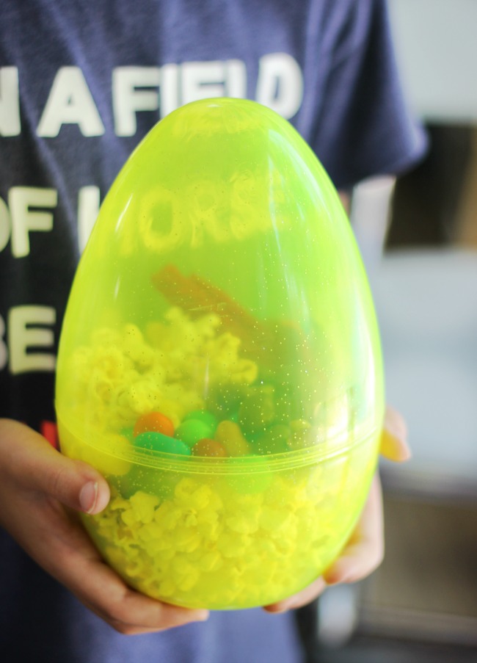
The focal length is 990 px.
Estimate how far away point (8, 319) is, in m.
0.493
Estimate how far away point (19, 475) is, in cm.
41.8
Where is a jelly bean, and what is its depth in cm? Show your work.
Location: (161, 443)
Opposite edges: (135, 437), (190, 450)
Span in the image = sqrt((190 - 135)^2 + (450 - 437)^2) = 57 px
Actual span ≈ 2.2 cm
Distance = focal length * actual span / span in the image = 990 * 2.2 / 57 = 38.2 cm
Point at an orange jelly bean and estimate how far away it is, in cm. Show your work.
Location: (154, 424)
Opposite edges: (136, 424), (173, 425)
Span in the image = sqrt((173 - 136)^2 + (425 - 424)^2) = 37 px
Actual span ≈ 1.5 cm
Distance = focal length * actual span / span in the image = 990 * 1.5 / 37 = 40.1 cm
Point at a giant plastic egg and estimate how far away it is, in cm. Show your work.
Location: (221, 363)
Opposite edges: (217, 99), (224, 606)
Span in the image = sqrt((224 - 217)^2 + (606 - 99)^2) = 507 px
Actual span ≈ 20.3 cm
Distance = focal length * actual span / span in the image = 990 * 20.3 / 507 = 39.6 cm
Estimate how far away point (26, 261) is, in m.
0.486
